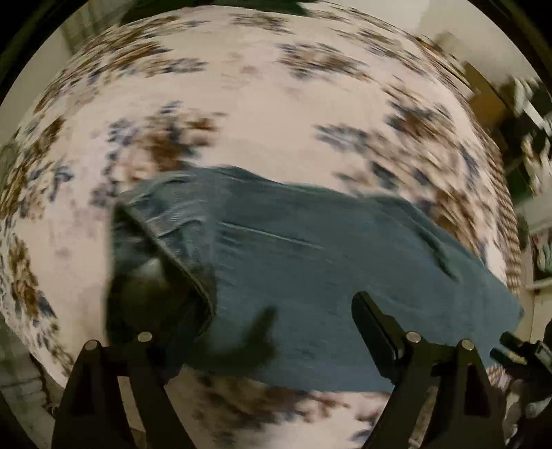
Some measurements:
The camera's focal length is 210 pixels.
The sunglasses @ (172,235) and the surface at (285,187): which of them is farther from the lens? I can't find the sunglasses in this picture.
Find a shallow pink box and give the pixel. No shallow pink box in view, so I can't say.
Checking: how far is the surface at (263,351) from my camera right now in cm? about 19.2 centimeters
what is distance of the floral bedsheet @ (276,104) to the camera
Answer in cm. about 27.1 centimeters
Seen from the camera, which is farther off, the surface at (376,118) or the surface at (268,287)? the surface at (376,118)
